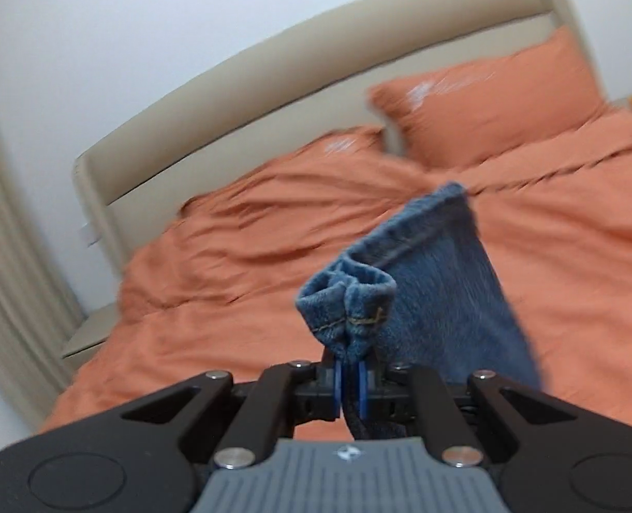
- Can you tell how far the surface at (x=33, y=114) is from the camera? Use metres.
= 1.30
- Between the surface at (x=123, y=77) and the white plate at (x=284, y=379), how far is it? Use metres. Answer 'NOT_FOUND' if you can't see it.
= NOT_FOUND
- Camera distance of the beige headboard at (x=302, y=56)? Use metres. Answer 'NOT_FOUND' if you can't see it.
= 1.11
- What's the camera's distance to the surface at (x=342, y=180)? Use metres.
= 0.90
